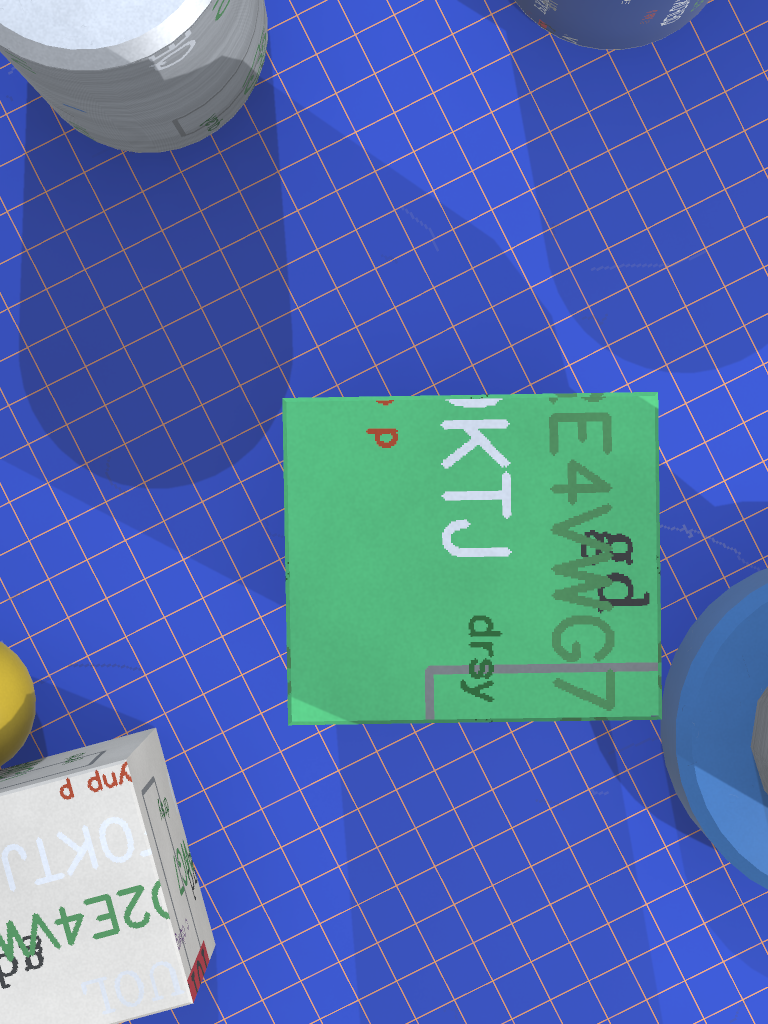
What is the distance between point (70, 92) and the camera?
16.72 inches

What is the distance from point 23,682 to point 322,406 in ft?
0.68

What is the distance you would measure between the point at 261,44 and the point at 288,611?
0.766 feet

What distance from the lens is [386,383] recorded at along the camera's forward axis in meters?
0.51

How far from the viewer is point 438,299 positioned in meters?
0.50

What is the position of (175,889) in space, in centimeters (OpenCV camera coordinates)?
(-6.0, 10.9, 47.0)

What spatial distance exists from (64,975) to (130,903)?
27 mm

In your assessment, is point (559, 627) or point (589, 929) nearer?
point (559, 627)

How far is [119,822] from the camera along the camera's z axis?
0.45 meters

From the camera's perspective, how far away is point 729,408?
1.655 ft

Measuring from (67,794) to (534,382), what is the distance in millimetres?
187

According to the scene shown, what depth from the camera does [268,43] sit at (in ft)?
1.65

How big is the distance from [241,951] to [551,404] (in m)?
0.26

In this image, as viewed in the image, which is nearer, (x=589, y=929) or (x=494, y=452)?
(x=494, y=452)

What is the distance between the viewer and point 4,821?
1.477 feet

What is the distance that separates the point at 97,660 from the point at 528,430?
9.29 inches

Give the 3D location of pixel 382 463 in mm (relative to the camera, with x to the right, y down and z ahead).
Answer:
(0, -9, 312)

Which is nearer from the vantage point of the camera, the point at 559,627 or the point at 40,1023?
the point at 559,627

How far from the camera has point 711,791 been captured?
472 mm

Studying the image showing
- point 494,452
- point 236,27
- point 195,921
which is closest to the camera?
point 494,452

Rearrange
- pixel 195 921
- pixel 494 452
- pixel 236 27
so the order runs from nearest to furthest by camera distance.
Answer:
pixel 494 452
pixel 236 27
pixel 195 921

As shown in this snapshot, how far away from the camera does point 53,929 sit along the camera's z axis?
1.479 feet

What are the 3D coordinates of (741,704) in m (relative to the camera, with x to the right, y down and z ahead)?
(0.103, 0.056, 0.471)
